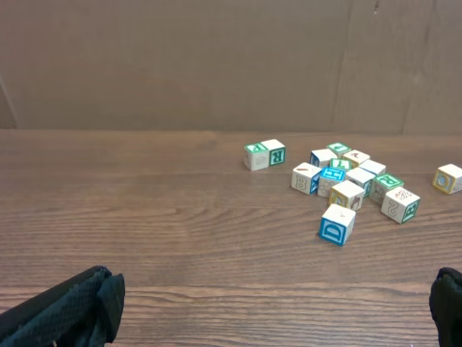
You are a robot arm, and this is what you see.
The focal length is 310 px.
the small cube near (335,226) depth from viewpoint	34.2 centimetres
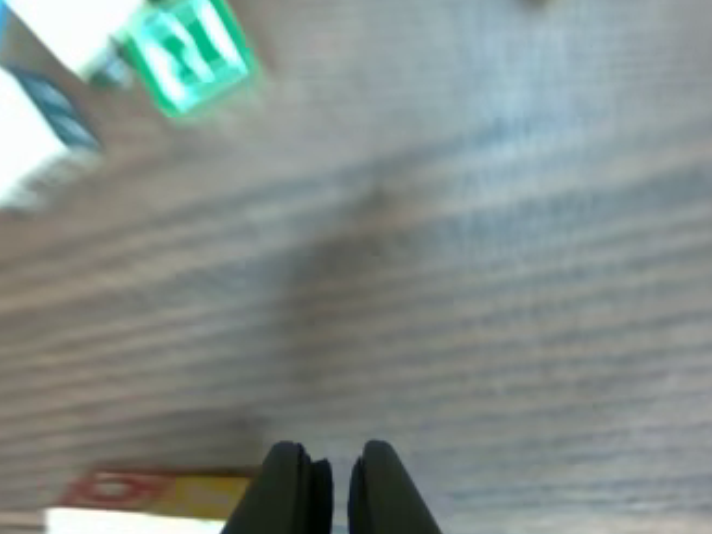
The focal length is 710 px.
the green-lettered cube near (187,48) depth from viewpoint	19.1 centimetres
